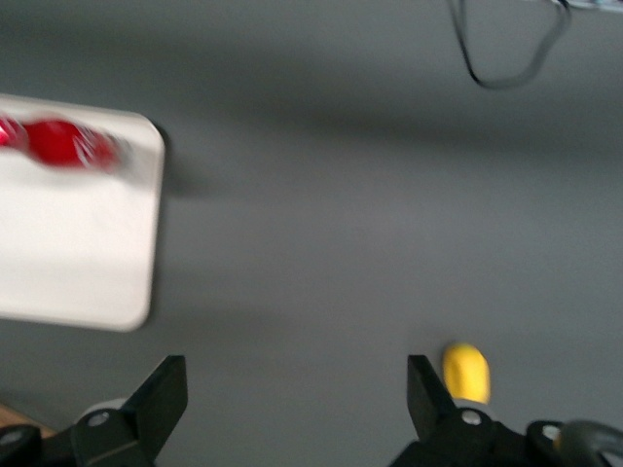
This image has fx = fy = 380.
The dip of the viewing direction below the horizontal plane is 85 deg.
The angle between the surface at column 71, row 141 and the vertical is 31 deg.
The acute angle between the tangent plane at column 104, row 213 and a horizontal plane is 0 deg.
